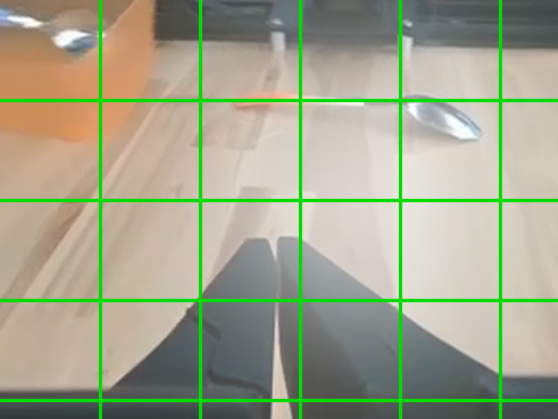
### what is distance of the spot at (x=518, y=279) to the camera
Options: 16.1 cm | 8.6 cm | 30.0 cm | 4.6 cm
30.0 cm

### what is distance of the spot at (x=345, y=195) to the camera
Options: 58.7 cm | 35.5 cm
35.5 cm

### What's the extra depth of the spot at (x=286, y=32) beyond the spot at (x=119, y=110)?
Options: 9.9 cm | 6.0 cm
9.9 cm

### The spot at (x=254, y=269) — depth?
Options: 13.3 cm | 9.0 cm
9.0 cm

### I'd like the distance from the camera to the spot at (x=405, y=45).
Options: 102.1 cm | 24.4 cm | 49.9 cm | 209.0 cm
49.9 cm

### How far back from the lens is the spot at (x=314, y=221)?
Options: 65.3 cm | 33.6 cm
33.6 cm

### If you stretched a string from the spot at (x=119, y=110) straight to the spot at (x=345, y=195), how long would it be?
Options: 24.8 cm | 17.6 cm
17.6 cm

